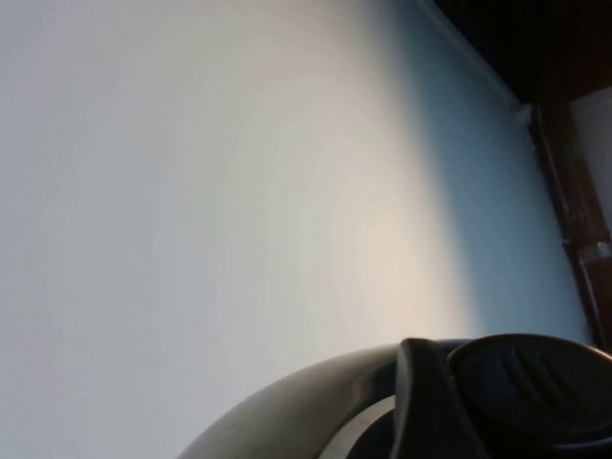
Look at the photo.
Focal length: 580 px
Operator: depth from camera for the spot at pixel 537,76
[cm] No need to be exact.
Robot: 155
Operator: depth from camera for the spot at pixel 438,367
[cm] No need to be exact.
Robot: 10
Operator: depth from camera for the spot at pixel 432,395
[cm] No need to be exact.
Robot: 9
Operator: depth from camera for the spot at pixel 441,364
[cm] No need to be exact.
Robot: 10
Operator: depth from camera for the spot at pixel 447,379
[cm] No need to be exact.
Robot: 9
